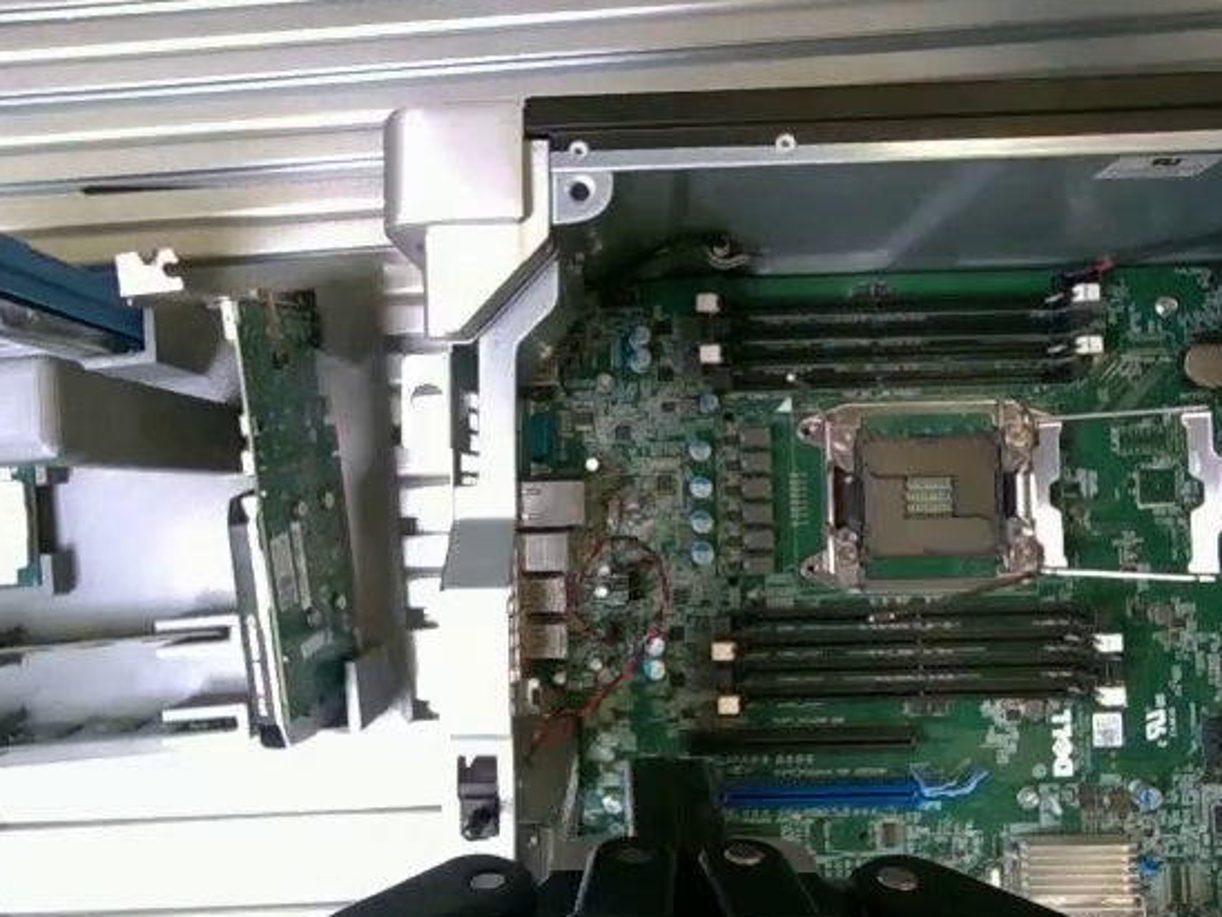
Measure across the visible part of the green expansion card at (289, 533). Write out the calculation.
True size ~ 15.6 cm
Edge pixels: (263, 299), (311, 731)
Size in pixels = sqrt((311 - 263)**2 + (731 - 299)**2) = 435 px
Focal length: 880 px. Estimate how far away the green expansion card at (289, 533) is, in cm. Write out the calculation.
Depth = focal length * true size / size in pixels = 880 * 15.6 / 435 = 31.6 cm
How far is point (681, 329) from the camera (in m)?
0.360
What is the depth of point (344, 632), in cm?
35.0
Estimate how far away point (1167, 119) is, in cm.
20.6
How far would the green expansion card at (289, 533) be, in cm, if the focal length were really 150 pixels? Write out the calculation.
Depth = focal length * true size / size in pixels = 150 * 15.6 / 435 = 5.4 cm
